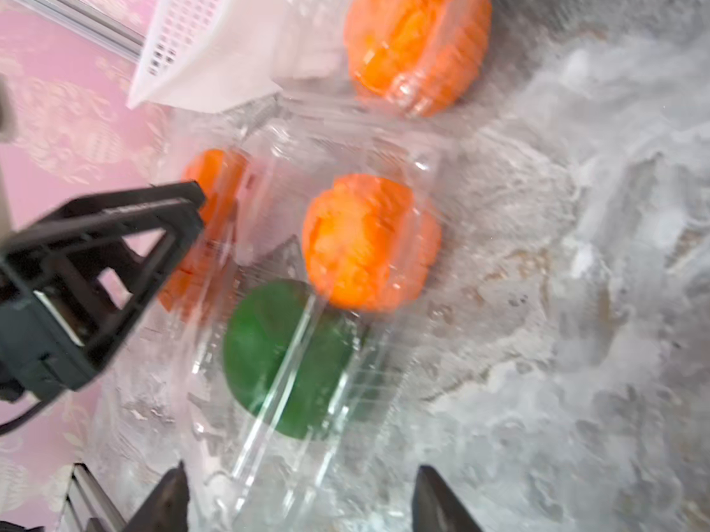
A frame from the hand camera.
What width must the gripper clear to close on the lumpy orange fruit seen at x=371, y=242? (Unit: inches) -> 2.5 inches
how far between the green fruit seen at x=269, y=311 and the lumpy orange fruit seen at x=371, y=242
(Unit: inches) -> 2.2 inches
What's the depth of the lumpy orange fruit seen at x=371, y=242 in this frame? (Unit: inches) -> 7.3 inches
How far from the camera would you say the green fruit seen at x=269, y=311 is? (Unit: inches) -> 7.8 inches
